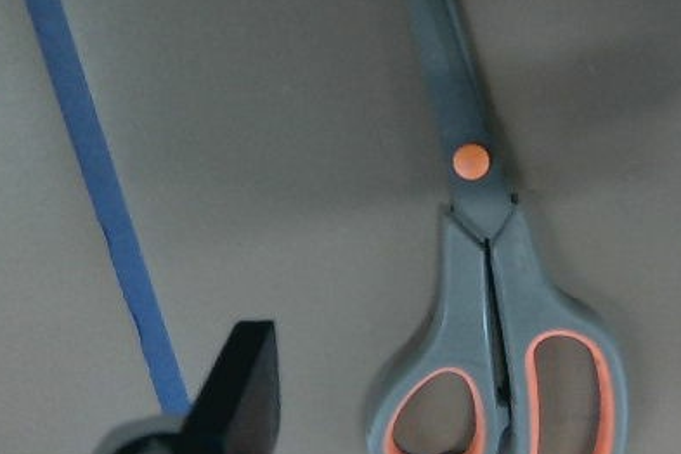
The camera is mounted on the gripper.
The handle at [458, 338]: nearer than 10 centimeters to the end effector's fingertips?
A. No B. Yes
Answer: B. Yes
If we only count the gripper's forward direction, how far is the scissors at [496, 298] from the fingertips?
A. 7.5 centimeters B. 10.8 centimeters
Answer: A. 7.5 centimeters
what's the side-to-side gap from the fingers to the scissors at [496, 298]
Give it in centimetres.
Answer: Right by 0.8 centimeters
